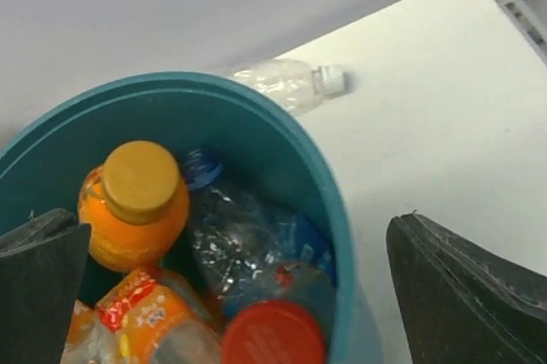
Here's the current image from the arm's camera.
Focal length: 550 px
### In a photo editor, should I drag the red cap at (x=274, y=340) left or right to bring it horizontally closer to the orange bottle at (x=132, y=197)?
left

### Suppose a calibration error shifted a marker from the orange bottle at (x=132, y=197) to the red cap at (x=274, y=340). In which direction is the shift, left or right?
right

